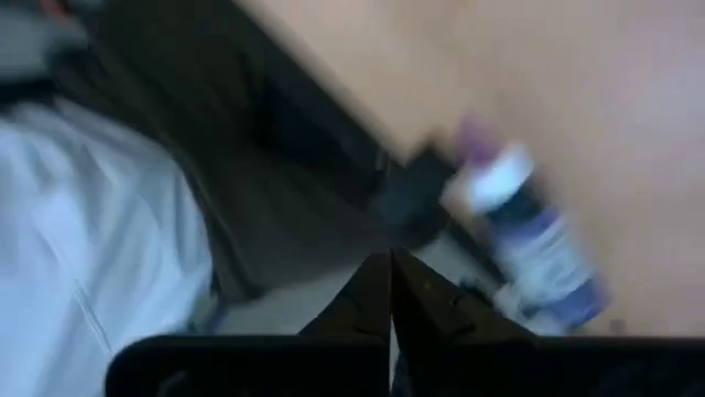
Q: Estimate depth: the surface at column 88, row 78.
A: 24.9 cm.
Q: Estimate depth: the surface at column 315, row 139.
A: 21.9 cm.
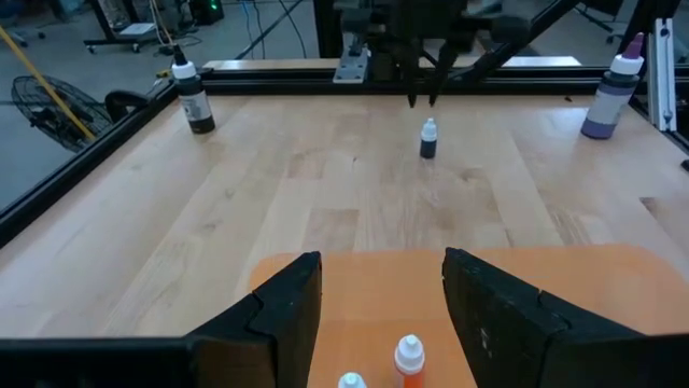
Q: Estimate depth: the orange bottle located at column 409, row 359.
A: 19.8 cm.
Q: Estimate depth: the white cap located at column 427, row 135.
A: 40.8 cm.
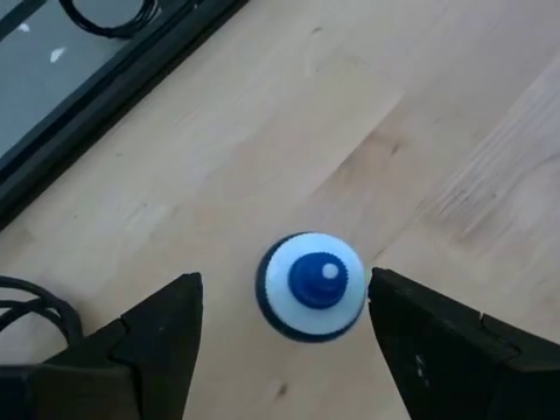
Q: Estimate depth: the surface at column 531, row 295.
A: 19.1 cm.
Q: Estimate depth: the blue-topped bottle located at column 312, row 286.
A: 9.5 cm.
